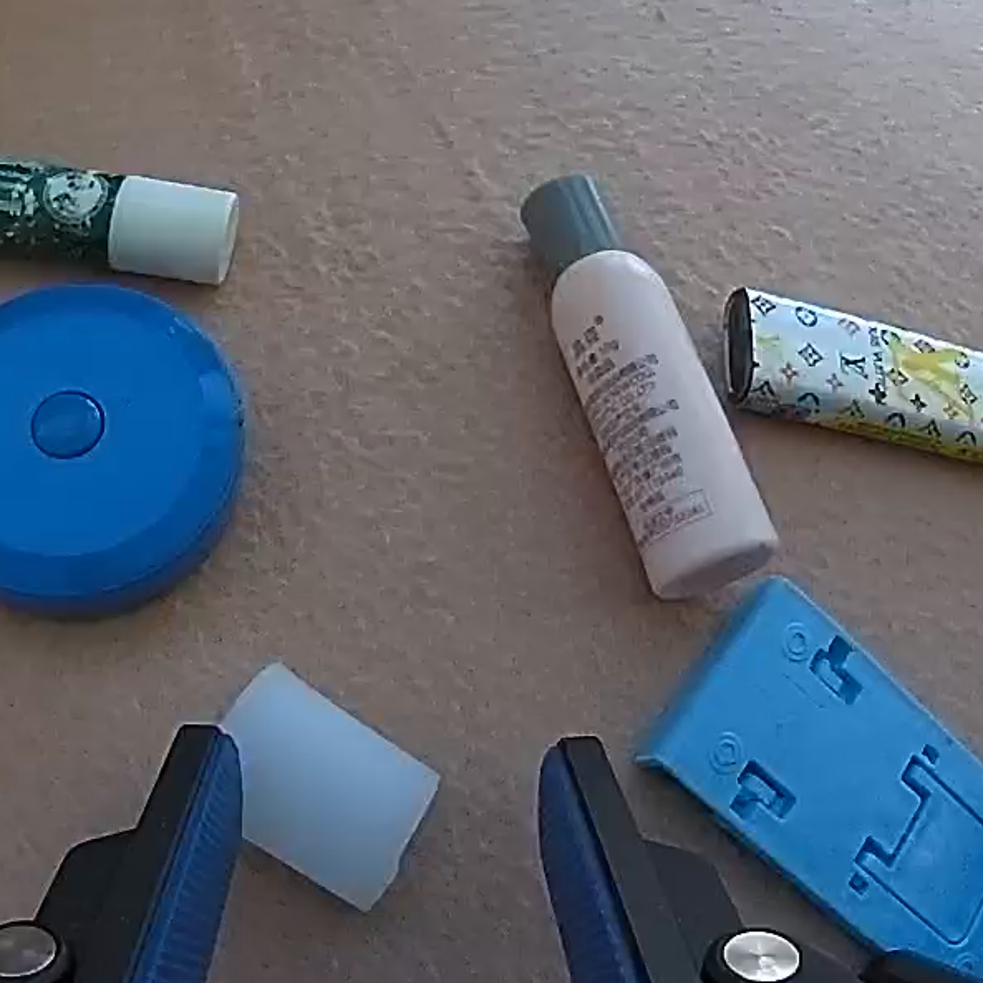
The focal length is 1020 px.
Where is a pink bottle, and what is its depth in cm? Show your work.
Position in the image: (644, 405)
Edges: (579, 407), (699, 359)
Size in pixels = √((699 − 579)² + (407 − 359)²) = 129 px
True size ≈ 2.0 cm
Distance from the camera = focal length × true size / size in pixels = 1020 × 2.0 / 129 = 15.8 cm
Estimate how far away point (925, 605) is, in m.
0.16
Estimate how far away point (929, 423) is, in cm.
16.6
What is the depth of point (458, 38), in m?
0.20
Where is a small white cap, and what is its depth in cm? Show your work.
Position in the image: (332, 806)
Edges: (217, 720), (406, 855)
Size in pixels = √((406 − 217)² + (855 − 720)²) = 232 px
True size ≈ 3.0 cm
Distance from the camera = focal length × true size / size in pixels = 1020 × 3.0 / 232 = 13.2 cm
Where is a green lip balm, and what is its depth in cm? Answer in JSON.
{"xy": [33, 206], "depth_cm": 15.1}
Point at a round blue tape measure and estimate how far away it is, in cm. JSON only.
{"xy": [75, 446], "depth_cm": 13.7}
